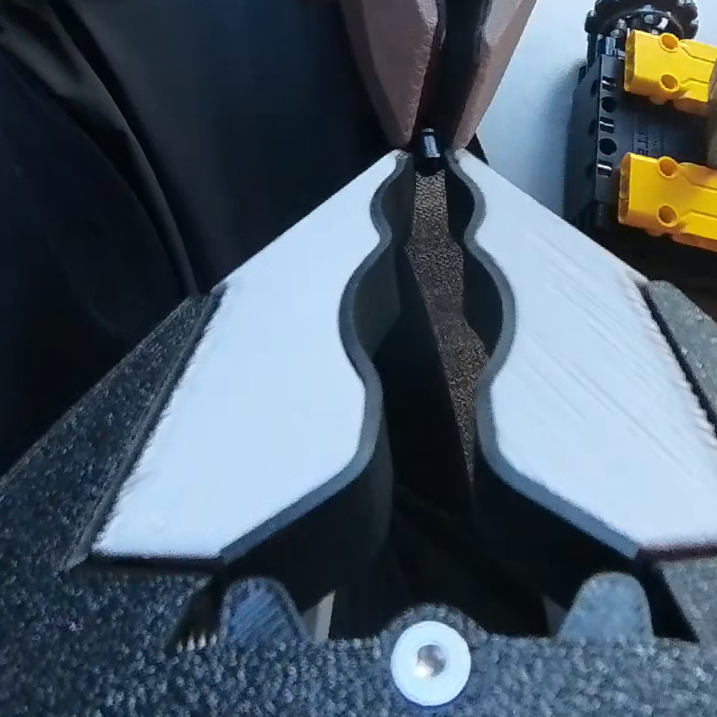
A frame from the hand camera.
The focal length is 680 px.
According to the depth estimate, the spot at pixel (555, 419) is 0.08 m from the camera.
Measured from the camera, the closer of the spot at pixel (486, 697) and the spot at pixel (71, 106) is the spot at pixel (486, 697).
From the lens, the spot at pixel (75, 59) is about 0.31 m away.
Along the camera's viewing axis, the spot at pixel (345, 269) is 0.10 m out.
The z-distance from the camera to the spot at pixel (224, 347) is 0.09 m.
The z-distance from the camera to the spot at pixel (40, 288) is 0.19 m.
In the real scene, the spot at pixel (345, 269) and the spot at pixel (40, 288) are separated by 0.13 m, point to point.
